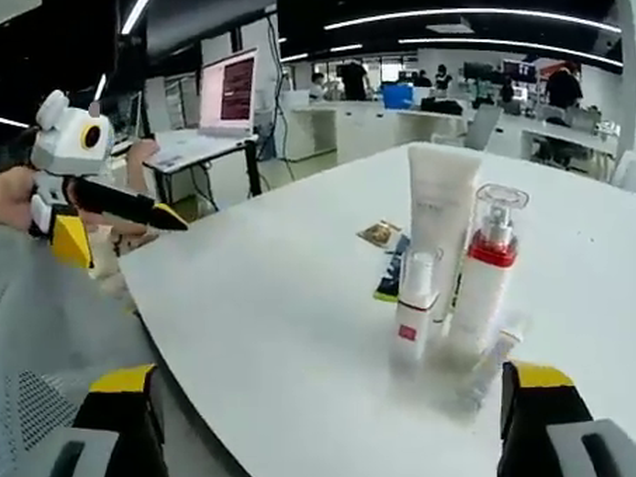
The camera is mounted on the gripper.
The point at <191, 142> appears at a camera distance of 806 millimetres.
Looking through the camera, the point at <191, 473> is about 173 millimetres away.
In this image, the depth of the point at <392, 275> is roughly 381 millimetres.
